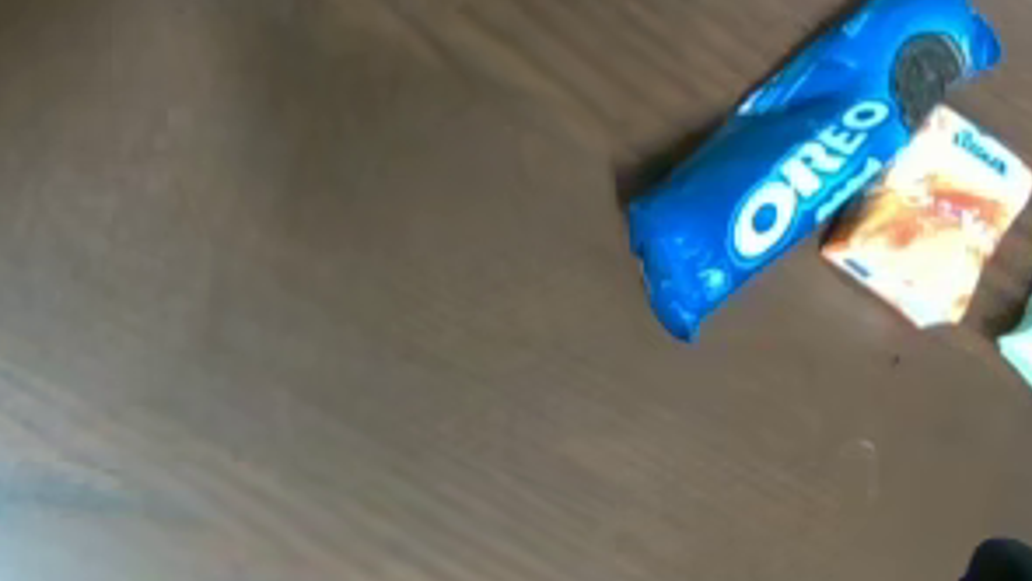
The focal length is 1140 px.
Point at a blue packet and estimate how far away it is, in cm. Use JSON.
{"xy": [816, 131], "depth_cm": 41.4}
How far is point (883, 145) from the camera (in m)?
0.419
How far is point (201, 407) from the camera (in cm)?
38.5
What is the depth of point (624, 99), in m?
0.435
